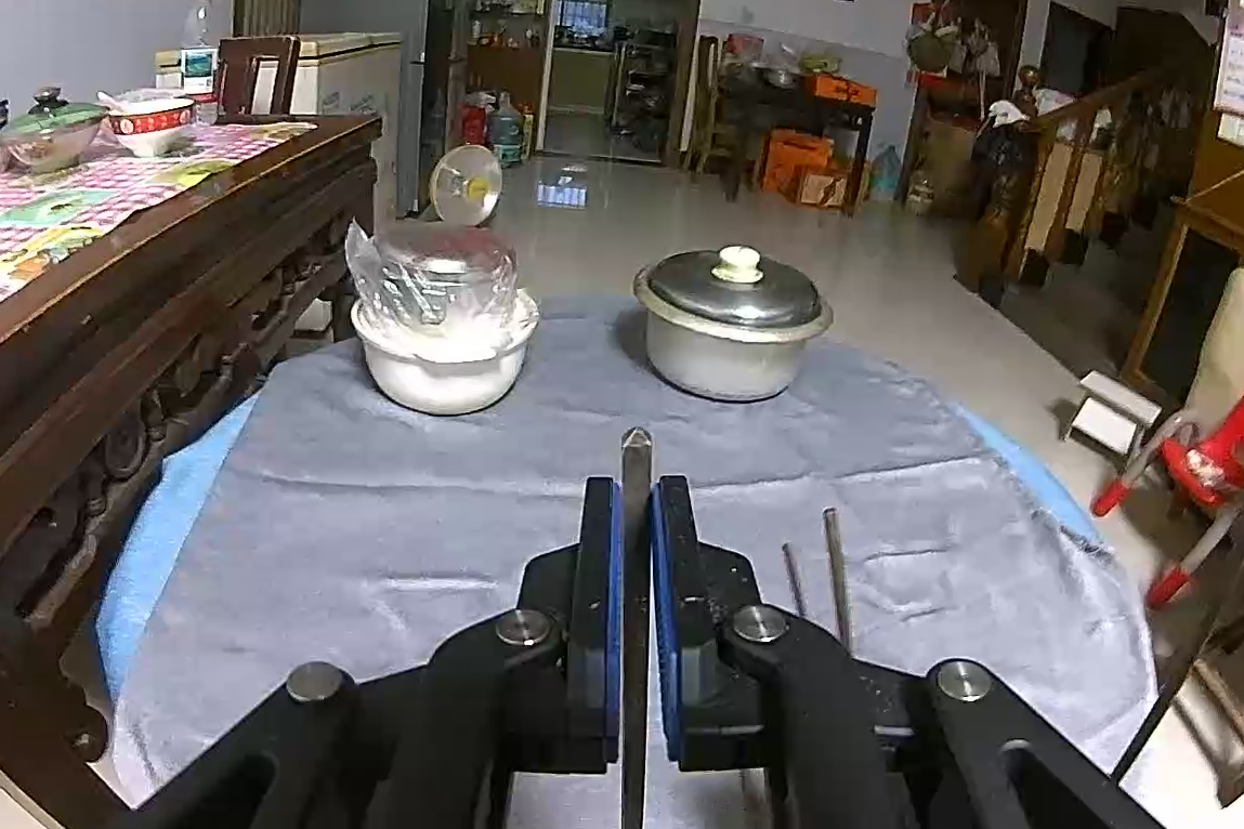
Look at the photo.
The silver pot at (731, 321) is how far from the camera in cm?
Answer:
around 65.4cm
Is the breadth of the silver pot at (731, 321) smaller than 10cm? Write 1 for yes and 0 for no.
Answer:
0
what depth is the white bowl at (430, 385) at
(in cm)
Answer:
around 58.6cm
